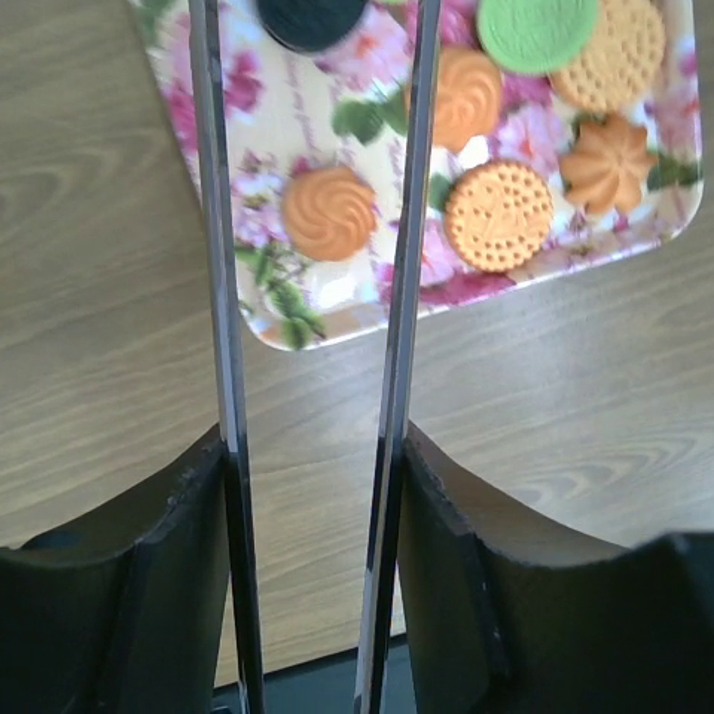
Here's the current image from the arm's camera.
[request] If this image loads line by line from the top down, which of the swirly cookie at x=469, y=95 or the orange swirl cookie at x=330, y=222 appears on screen first? Format: JSON
[reply] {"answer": "the swirly cookie"}
[request] If a spotlight sweeping sideways lit the orange swirl cookie at x=330, y=222 first and then the swirly cookie at x=469, y=95, which way was it moving, left or right? Format: JSON
[reply] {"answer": "right"}
[request] Suppose the orange swirl cookie at x=330, y=222 was accidentally set down in the swirly cookie at x=469, y=95's spot. To return it, should it go right or left in this view? Format: JSON
[reply] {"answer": "left"}
